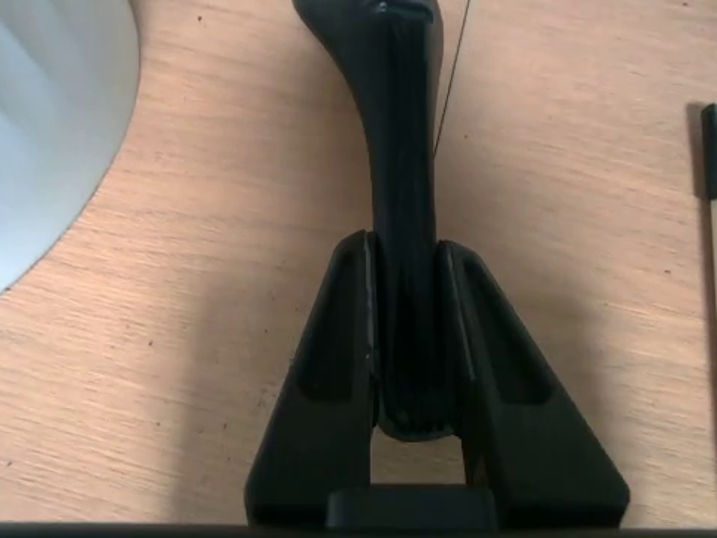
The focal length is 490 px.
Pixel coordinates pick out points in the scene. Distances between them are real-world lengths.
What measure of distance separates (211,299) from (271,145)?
0.167ft

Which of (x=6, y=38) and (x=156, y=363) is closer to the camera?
(x=6, y=38)

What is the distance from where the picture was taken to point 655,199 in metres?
0.150

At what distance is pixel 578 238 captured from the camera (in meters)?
0.148

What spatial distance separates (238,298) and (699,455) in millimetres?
138

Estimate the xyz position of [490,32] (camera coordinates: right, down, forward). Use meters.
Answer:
(0.045, -0.081, 0.165)

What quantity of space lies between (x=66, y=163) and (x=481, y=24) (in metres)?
0.136

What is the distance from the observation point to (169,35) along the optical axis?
165 mm

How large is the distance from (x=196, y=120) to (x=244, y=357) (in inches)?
3.03

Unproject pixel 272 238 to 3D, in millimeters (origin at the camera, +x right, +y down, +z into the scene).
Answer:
(-26, -9, 147)

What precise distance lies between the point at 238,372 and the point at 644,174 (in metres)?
0.139

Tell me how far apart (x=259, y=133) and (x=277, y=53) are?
0.097 ft

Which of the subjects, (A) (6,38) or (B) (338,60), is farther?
(B) (338,60)

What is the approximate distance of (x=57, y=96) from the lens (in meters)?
0.122

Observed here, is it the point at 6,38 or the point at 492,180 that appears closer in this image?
the point at 6,38

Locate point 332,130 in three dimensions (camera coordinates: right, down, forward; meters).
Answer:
(-0.008, -0.044, 0.154)

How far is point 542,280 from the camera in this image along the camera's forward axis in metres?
0.145

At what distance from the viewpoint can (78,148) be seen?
134 millimetres

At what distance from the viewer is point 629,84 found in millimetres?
160

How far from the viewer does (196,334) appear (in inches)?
5.58

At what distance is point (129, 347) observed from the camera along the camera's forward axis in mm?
141
